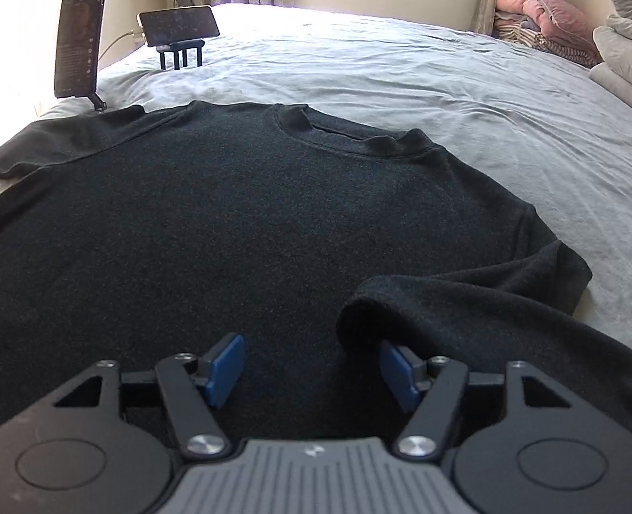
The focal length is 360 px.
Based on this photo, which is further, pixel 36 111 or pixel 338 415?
pixel 36 111

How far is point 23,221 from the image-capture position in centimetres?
22.3

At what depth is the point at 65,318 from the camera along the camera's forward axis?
0.17 meters

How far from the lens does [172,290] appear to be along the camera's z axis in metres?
0.19

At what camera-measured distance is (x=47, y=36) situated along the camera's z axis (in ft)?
2.88

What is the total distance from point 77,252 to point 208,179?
0.389ft

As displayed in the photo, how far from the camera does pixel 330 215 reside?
0.24 m

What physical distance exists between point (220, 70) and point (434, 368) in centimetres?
57.3

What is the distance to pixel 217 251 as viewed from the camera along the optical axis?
217 mm

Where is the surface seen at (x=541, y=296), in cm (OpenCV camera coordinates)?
(13.4, 2.4, 18.2)

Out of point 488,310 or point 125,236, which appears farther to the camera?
point 125,236

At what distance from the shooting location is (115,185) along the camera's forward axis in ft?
0.85

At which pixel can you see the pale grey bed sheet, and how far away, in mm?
(453, 93), 487 mm

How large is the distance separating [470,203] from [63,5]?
21.39 inches

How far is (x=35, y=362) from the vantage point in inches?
5.81

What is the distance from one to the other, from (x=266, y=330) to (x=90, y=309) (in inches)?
4.20

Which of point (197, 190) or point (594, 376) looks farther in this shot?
point (197, 190)

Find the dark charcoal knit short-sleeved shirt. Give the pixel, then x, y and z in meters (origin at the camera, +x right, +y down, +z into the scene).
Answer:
[211,233], at (-0.068, -0.015, 0.229)

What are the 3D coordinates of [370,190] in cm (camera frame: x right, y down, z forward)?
(4.1, -5.0, 26.7)
